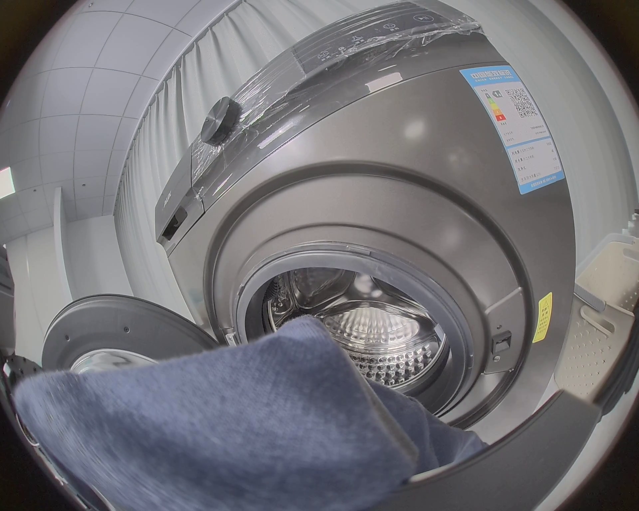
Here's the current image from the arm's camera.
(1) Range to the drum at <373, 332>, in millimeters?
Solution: 477 mm
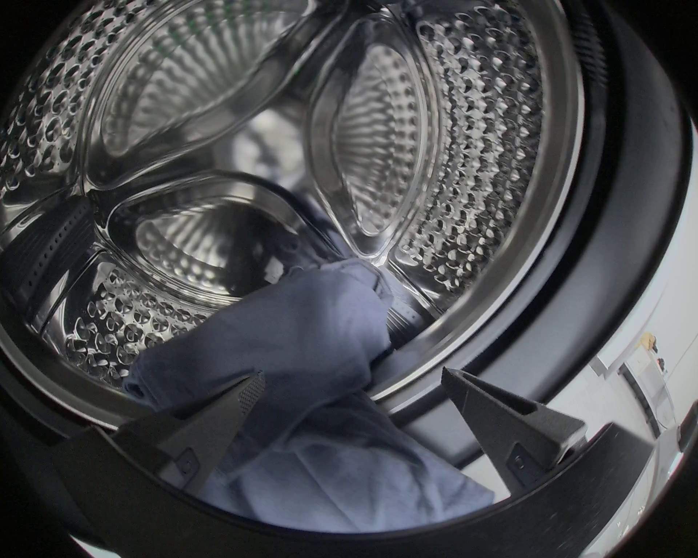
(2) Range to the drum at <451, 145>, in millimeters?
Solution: 218 mm
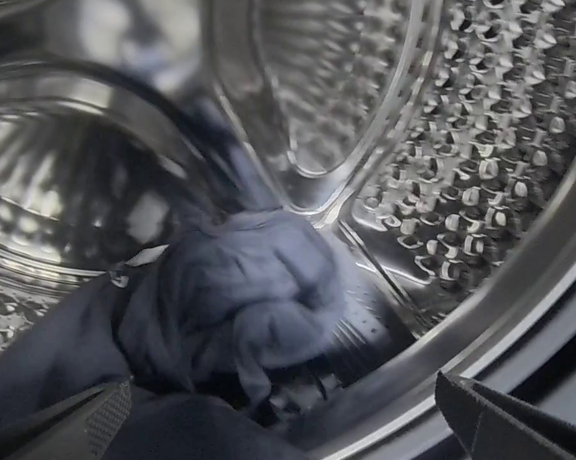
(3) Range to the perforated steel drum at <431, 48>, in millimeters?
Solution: 262 mm
